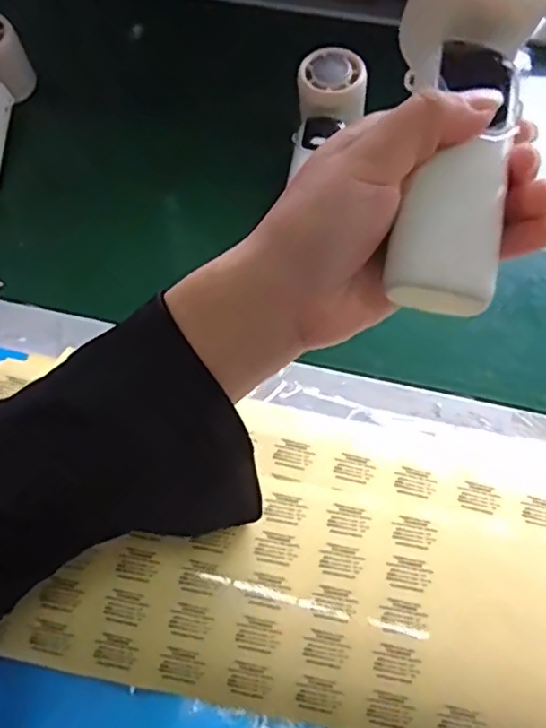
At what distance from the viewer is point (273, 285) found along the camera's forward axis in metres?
0.230

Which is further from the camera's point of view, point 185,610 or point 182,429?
point 185,610

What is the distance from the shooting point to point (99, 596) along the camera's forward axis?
336 mm

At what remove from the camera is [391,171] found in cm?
22.2

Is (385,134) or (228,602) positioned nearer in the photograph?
(385,134)

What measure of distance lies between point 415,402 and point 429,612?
14.7 cm

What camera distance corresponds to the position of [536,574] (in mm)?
309

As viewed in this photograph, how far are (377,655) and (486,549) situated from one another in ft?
0.269

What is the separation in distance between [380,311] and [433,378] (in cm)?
20.2

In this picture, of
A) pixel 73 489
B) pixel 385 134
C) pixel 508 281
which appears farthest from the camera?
pixel 508 281

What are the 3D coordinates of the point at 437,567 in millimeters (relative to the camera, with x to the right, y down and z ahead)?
(90, 111, 321)

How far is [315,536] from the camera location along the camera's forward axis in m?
0.336

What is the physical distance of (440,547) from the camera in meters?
0.326

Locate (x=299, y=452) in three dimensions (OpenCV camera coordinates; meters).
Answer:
(0.017, 0.053, 0.364)

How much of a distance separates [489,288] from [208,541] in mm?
208

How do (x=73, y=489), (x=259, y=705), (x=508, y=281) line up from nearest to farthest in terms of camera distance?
1. (x=73, y=489)
2. (x=259, y=705)
3. (x=508, y=281)

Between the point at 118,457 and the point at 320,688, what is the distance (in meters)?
0.162

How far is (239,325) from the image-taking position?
24.0cm

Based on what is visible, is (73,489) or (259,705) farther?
(259,705)

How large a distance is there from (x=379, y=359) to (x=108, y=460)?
0.795 feet

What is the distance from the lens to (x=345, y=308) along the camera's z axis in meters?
0.243

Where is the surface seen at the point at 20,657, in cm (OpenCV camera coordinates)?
(-13.7, 16.0, 33.4)

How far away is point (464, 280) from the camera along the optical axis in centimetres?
22.3
